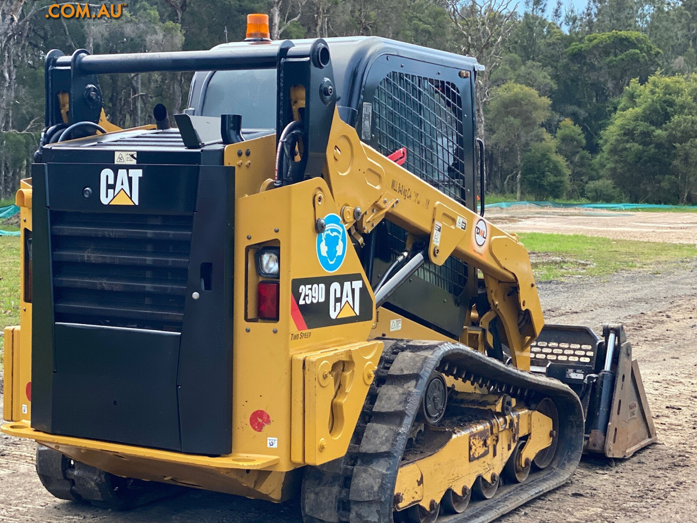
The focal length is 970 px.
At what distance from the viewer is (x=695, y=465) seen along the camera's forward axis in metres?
6.85

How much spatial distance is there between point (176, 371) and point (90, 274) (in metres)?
0.64

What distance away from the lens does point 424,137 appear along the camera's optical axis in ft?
18.9

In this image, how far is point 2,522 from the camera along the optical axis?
524cm

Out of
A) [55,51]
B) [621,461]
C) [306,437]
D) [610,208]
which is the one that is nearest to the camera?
[306,437]

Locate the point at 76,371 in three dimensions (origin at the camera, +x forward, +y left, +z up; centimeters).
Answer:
(442, 126, -51)

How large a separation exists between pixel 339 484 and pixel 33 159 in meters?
2.16

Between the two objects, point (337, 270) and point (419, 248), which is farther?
point (419, 248)

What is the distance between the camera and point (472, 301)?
634 centimetres

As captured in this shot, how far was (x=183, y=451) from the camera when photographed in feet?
13.9

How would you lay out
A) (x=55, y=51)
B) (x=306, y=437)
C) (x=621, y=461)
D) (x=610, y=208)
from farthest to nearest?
(x=610, y=208)
(x=621, y=461)
(x=55, y=51)
(x=306, y=437)

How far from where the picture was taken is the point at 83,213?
4411mm

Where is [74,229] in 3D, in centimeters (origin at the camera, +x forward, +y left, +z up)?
(442, 126, 15)

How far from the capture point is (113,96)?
150ft

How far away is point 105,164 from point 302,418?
1436 mm

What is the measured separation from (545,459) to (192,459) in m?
3.07

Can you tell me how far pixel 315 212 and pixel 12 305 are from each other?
1078 centimetres

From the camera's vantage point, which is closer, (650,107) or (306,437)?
(306,437)

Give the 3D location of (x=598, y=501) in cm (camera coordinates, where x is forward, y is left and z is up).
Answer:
(597, -154, -148)

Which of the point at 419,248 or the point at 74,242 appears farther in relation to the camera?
the point at 419,248

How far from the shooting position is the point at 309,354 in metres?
4.20

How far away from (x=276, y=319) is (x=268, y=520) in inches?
64.3

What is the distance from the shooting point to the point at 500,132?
63.2 meters
